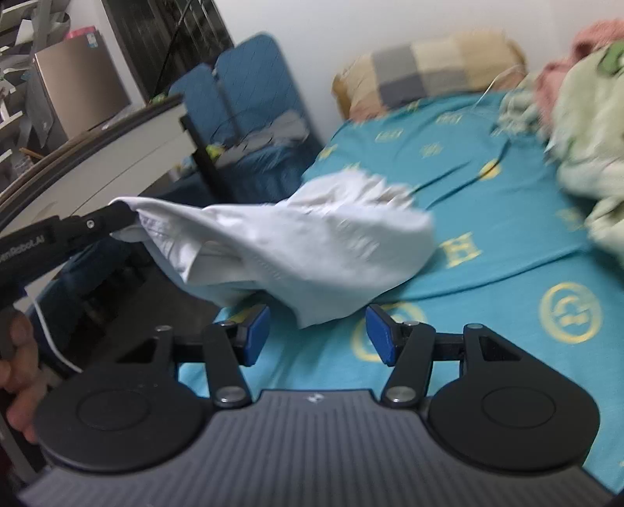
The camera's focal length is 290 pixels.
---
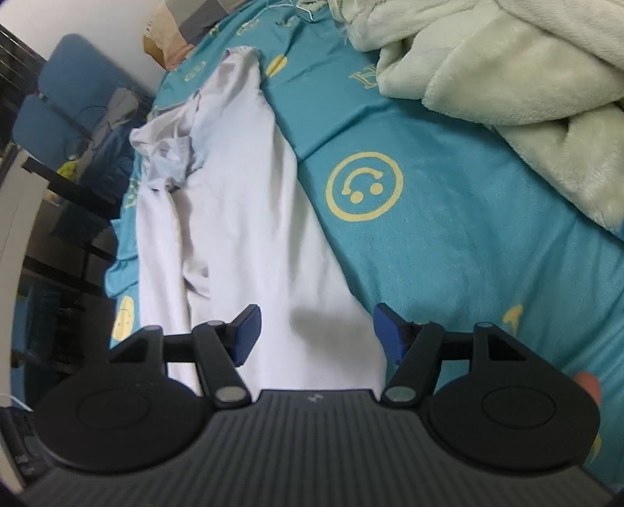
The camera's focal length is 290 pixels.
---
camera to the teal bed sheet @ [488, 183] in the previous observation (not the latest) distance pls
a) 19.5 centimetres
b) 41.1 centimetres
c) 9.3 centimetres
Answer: b)
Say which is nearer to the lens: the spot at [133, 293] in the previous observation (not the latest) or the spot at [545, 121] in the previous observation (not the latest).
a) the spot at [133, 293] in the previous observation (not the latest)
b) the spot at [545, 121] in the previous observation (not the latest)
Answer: b)
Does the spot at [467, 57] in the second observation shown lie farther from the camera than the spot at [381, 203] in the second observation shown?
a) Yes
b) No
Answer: b)
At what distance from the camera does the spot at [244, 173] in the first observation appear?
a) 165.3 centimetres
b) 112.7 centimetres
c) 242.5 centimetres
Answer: b)
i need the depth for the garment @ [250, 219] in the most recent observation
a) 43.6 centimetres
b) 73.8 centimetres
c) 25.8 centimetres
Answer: c)
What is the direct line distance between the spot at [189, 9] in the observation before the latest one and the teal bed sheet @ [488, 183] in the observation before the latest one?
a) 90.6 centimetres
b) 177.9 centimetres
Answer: b)
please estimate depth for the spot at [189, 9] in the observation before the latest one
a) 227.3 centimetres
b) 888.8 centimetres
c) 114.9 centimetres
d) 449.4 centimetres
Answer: c)
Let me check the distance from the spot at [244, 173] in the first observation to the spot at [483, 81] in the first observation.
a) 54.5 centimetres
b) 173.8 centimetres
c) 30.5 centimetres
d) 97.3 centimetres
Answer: d)
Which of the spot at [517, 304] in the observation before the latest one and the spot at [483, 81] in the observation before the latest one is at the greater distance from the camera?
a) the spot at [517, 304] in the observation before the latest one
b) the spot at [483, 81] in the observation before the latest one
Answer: b)
